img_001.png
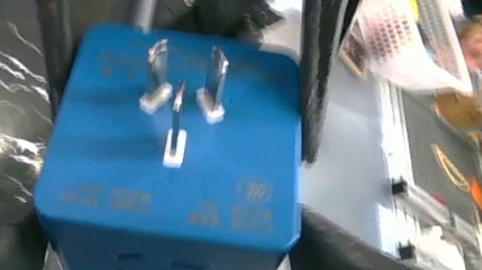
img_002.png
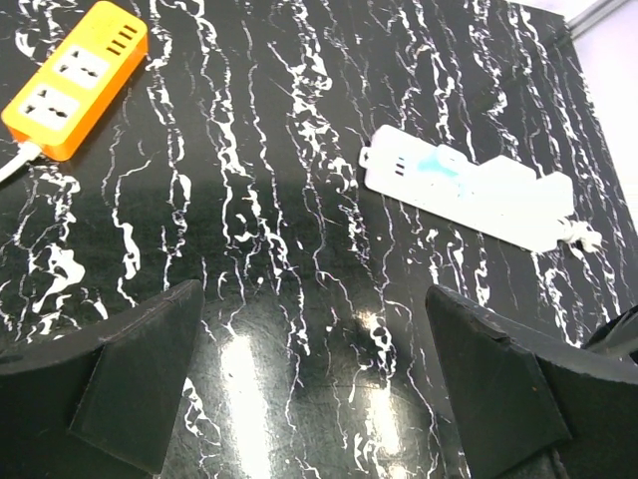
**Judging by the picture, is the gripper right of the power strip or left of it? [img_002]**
left

